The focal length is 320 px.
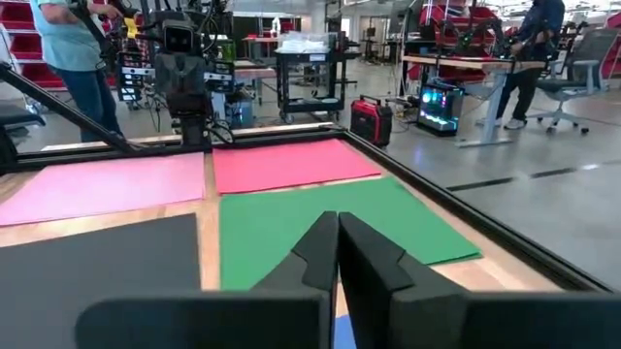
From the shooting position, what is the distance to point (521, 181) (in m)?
2.399

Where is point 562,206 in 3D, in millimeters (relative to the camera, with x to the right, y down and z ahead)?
(1650, 198, 2046)

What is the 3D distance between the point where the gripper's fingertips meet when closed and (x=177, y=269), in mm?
308

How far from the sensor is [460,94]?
3247mm

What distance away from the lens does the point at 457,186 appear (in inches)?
90.74

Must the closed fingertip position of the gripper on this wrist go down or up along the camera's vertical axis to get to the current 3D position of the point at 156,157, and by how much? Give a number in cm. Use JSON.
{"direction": "up", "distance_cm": 5.9}

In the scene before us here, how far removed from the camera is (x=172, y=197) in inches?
20.47

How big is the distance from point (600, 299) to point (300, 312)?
0.111ft

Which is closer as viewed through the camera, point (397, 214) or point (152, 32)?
point (397, 214)

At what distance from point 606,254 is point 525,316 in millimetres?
2184

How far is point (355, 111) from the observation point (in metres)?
3.096

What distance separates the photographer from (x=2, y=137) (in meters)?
0.613

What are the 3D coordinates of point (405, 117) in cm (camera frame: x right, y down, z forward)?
(118.0, -73.0, 395.2)

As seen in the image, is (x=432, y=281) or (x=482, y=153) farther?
(x=482, y=153)

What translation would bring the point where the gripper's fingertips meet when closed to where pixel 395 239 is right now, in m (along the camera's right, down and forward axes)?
(0.099, 0.065, 0.299)

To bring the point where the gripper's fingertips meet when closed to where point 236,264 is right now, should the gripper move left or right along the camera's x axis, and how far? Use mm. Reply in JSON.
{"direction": "left", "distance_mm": 97}

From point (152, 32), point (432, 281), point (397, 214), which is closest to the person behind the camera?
point (432, 281)

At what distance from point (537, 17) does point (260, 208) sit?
11.871 feet

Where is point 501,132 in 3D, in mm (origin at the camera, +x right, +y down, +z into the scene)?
(2193, -502, 3608)

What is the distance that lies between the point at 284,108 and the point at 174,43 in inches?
97.73

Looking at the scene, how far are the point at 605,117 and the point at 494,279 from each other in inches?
205.27

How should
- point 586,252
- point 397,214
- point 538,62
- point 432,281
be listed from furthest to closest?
point 538,62 > point 586,252 > point 397,214 > point 432,281

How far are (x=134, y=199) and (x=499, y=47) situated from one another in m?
3.495

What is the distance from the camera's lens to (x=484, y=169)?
102.40 inches

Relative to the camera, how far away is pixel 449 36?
10.358 ft

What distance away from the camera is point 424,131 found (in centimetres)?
366.9

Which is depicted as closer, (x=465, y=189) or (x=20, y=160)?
(x=20, y=160)
